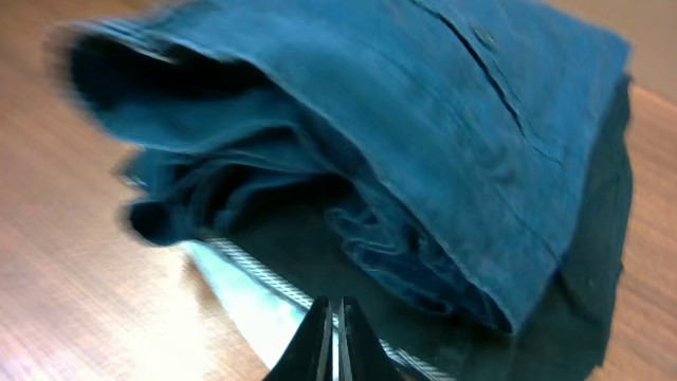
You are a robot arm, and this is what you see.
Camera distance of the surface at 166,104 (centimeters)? I'd say 11.3 cm.
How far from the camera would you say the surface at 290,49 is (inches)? It's roughly 3.7 in from the lens.
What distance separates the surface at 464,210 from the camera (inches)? The depth is 4.7 in.
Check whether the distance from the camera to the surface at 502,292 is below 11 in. Yes.
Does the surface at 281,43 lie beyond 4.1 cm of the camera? Yes.
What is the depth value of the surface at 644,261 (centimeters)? That's 25.8 cm.
